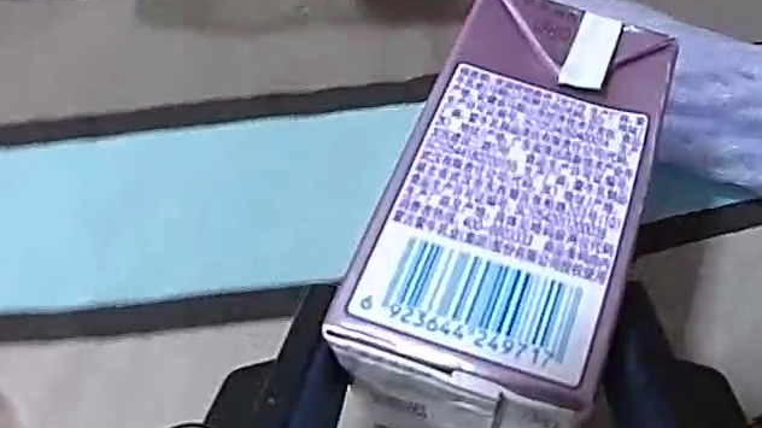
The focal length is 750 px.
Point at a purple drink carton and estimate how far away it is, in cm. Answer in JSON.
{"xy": [511, 224], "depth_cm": 10.3}
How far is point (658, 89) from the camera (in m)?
0.12
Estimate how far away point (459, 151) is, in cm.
11.0
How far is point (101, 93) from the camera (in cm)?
16.9
